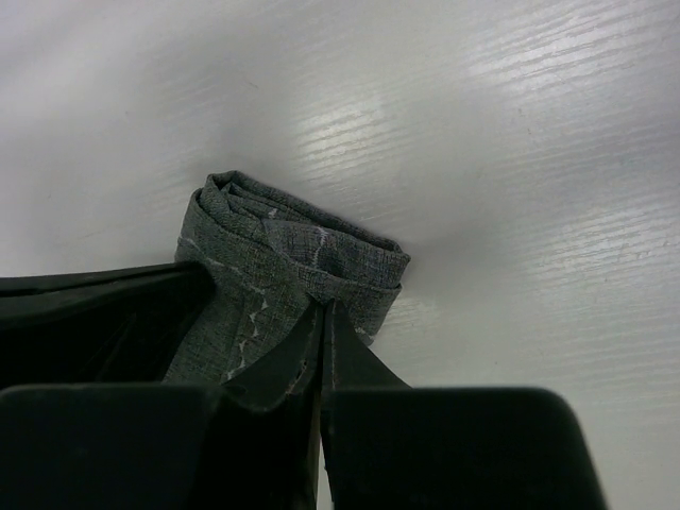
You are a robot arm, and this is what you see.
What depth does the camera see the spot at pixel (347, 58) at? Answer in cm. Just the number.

15.5

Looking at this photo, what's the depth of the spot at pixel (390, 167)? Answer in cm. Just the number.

16.3

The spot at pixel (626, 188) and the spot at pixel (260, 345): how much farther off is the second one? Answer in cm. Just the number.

3.8

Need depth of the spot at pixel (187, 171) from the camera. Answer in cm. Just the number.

18.6

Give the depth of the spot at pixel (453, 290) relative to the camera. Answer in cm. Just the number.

17.2

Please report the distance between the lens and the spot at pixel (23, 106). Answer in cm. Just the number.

19.8

